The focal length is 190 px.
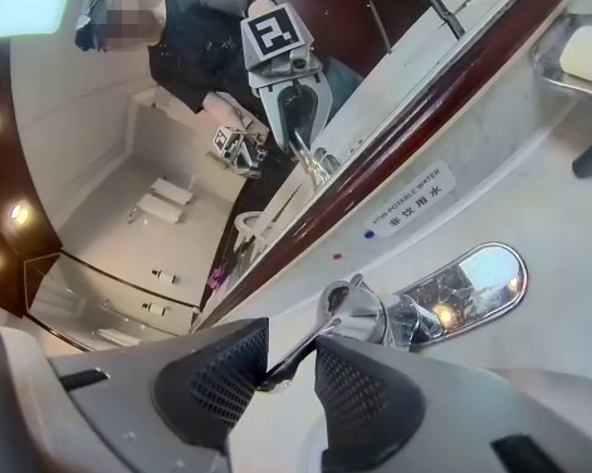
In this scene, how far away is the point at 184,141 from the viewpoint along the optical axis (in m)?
1.35

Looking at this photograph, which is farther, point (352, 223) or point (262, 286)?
point (262, 286)

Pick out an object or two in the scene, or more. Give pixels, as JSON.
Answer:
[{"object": "thin faucet lever", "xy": [296, 357]}]

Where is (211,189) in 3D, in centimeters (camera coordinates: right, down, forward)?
(-80.8, -44.9, 168.0)

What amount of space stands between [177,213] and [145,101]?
1.01 meters

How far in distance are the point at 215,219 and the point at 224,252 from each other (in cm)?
33.9

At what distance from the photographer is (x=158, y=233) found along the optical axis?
122.2cm

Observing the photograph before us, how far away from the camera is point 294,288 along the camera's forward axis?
30.3cm

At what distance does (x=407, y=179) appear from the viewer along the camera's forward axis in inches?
5.72

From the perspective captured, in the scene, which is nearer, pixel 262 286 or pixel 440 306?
pixel 440 306

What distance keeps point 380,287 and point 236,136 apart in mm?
507

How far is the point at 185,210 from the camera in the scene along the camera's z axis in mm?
1435

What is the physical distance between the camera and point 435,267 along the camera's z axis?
0.17 m

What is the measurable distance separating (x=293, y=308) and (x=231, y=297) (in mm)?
124

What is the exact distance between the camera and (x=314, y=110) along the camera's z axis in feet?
0.83

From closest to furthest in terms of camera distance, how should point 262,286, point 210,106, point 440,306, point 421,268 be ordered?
point 440,306 < point 421,268 < point 262,286 < point 210,106

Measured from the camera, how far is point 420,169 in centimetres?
13.7

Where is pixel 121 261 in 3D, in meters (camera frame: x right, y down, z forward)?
(-1.159, 0.170, 0.978)
